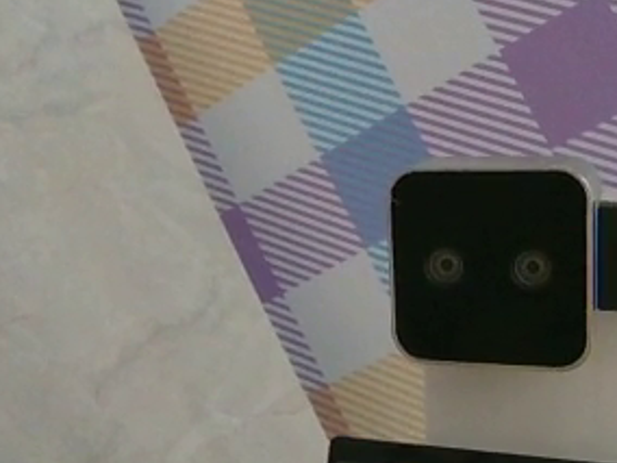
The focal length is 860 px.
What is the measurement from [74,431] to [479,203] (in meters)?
0.367

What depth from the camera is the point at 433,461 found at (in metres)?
0.176

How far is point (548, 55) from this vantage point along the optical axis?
2.088 feet

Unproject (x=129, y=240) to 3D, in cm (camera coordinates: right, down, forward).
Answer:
(-12.0, 0.6, 59.5)

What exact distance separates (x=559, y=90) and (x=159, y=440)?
381 millimetres

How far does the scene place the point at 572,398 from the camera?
16.8 cm

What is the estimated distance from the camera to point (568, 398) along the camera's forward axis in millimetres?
169

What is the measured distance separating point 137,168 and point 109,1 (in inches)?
6.51

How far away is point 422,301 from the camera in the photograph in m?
0.177

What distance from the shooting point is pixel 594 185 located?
0.541 feet

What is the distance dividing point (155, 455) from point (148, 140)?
10.02 inches

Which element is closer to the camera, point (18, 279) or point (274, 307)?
point (18, 279)

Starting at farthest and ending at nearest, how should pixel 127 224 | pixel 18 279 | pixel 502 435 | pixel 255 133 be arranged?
pixel 255 133
pixel 127 224
pixel 18 279
pixel 502 435

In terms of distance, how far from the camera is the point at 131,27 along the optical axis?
78.9cm

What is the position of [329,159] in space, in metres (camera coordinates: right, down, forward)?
(0.019, -0.061, 0.725)

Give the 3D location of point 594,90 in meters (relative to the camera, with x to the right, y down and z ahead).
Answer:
(0.216, -0.107, 0.624)

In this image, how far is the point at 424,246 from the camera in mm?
176

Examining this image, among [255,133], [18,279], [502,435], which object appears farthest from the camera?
[255,133]

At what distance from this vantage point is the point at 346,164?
0.718 meters

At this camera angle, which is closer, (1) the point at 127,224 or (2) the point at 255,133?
(1) the point at 127,224

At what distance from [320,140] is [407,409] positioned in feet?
0.784
